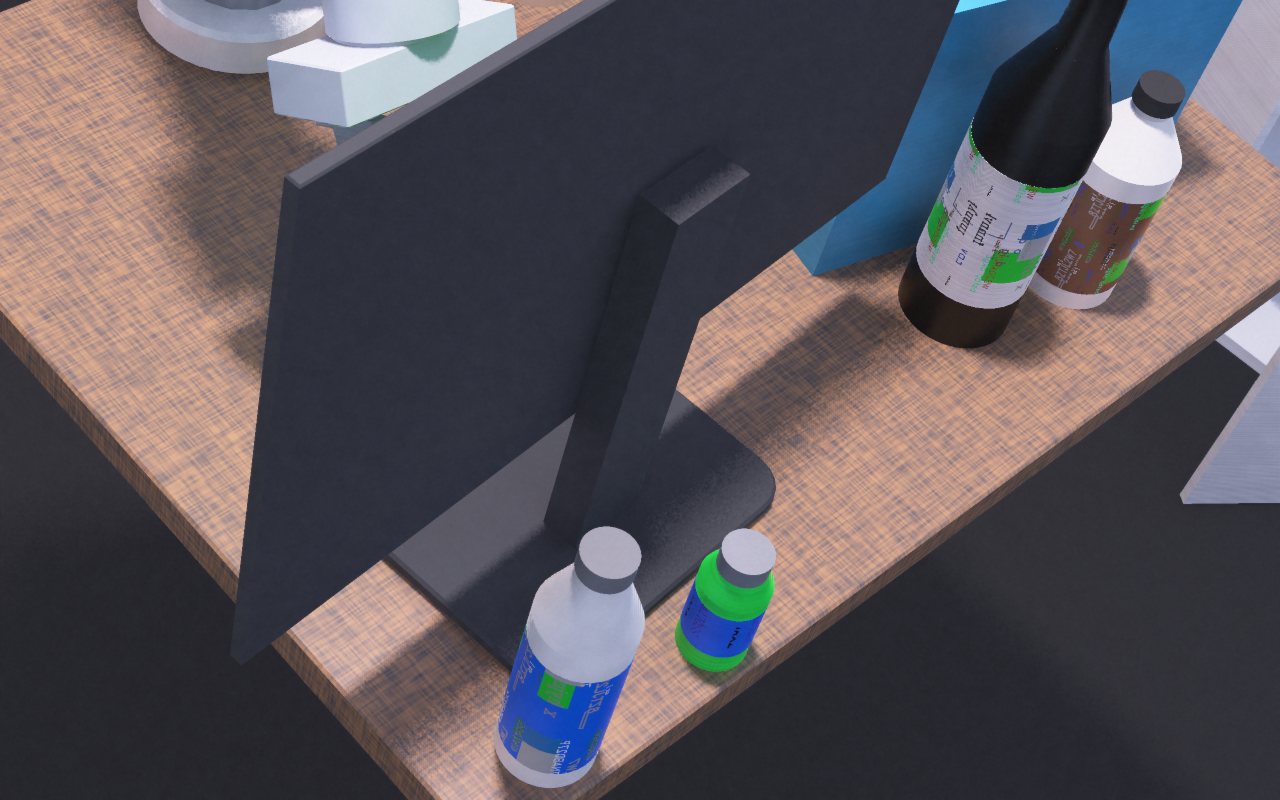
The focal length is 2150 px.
The nearer to the camera, of the monitor seen at (550, 299) and the bottle seen at (1115, 197), is the monitor.
The nearer to the camera, of the spot at pixel (1198, 777) and the spot at pixel (587, 732), is the spot at pixel (587, 732).
The nearer to the camera, of the spot at pixel (921, 411) and the spot at pixel (1058, 604), is the spot at pixel (921, 411).
The nearer to the camera, of the spot at pixel (199, 450) and the spot at pixel (389, 136), is the spot at pixel (389, 136).
The spot at pixel (499, 34) sits 1.2 m from the camera.
